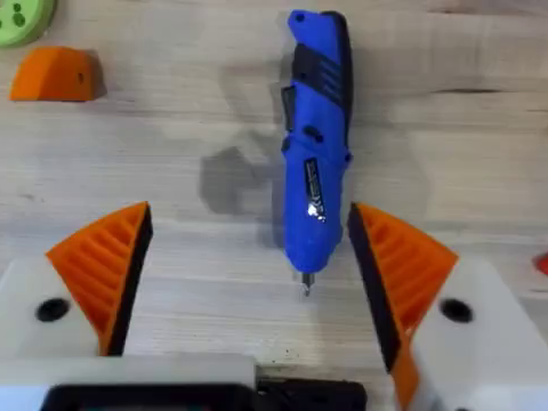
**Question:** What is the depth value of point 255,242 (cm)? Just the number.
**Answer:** 37.8

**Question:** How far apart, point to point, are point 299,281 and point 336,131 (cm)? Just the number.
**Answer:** 14.6

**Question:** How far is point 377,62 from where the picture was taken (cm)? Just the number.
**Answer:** 34.2

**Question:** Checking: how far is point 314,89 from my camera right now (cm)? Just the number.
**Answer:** 31.0

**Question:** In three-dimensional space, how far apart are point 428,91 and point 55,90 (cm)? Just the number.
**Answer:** 28.5

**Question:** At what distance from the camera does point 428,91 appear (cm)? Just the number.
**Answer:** 34.8

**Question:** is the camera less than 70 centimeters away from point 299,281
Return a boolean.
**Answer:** true

